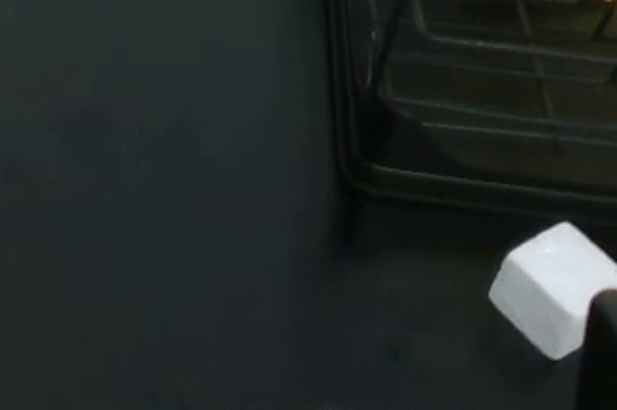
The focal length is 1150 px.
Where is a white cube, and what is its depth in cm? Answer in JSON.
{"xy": [556, 288], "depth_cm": 42.2}
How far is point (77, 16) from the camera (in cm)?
56.0
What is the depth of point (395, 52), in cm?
54.2
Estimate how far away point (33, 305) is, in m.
0.419
